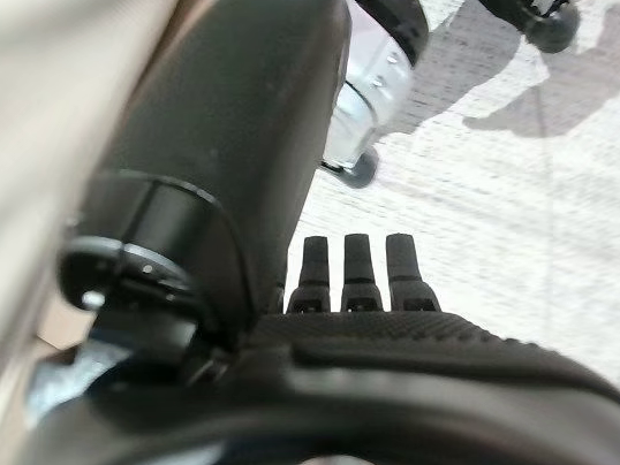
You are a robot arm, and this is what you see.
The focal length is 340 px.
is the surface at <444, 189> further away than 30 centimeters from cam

Yes

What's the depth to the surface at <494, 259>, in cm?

57.2 centimeters

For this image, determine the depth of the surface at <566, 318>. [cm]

55.2 centimeters

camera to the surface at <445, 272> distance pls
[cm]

58.7 centimeters

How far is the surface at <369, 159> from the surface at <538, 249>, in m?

0.305 meters

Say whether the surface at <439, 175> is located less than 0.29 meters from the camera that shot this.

No

